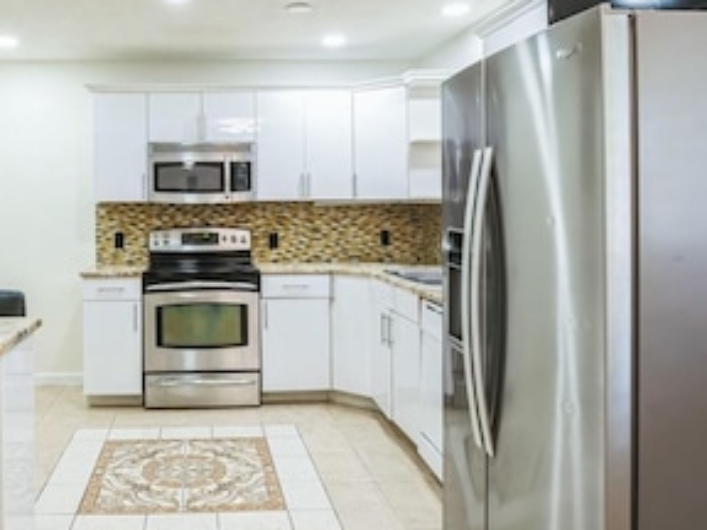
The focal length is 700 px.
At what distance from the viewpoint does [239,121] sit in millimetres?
4771

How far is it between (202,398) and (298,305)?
0.88m

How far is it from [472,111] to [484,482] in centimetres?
113

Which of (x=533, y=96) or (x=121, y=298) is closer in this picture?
(x=533, y=96)

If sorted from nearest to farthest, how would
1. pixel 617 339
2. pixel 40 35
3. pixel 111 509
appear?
pixel 617 339, pixel 111 509, pixel 40 35

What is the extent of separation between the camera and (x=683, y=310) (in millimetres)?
1782

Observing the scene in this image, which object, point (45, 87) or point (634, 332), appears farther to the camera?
point (45, 87)

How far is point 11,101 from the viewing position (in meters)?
4.67

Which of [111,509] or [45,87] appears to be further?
[45,87]

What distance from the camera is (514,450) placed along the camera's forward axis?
2121 millimetres

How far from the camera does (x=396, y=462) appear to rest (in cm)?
386

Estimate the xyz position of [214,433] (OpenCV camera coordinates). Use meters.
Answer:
(-0.83, 0.97, 4.16)

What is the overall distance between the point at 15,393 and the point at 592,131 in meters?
1.66

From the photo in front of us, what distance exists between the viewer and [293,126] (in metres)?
4.86

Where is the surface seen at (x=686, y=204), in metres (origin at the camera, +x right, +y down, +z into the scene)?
(0.73, -0.15, 1.76)

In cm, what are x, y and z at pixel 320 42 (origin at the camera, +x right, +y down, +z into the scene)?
(-24, -150, 464)

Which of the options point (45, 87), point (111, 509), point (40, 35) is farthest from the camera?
point (45, 87)

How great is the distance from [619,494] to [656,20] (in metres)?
1.07

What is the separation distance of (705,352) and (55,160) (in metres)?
4.31

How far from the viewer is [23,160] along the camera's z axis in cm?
474

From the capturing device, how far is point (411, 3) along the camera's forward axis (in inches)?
148

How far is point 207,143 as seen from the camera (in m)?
4.72

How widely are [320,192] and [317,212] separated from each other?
13.9 inches
